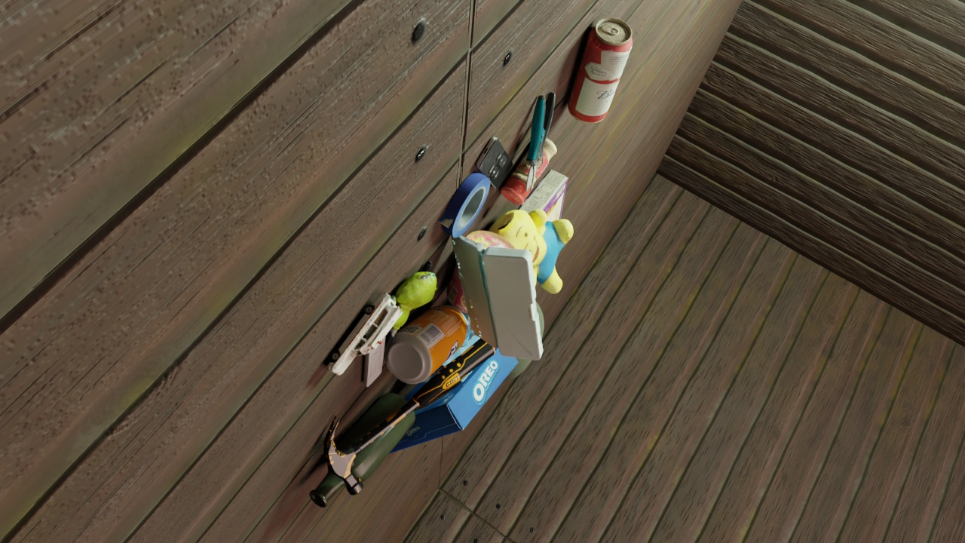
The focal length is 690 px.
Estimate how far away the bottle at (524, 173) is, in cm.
107.9
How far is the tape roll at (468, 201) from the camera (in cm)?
93.3
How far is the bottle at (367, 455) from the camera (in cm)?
107.5
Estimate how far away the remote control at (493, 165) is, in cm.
96.3
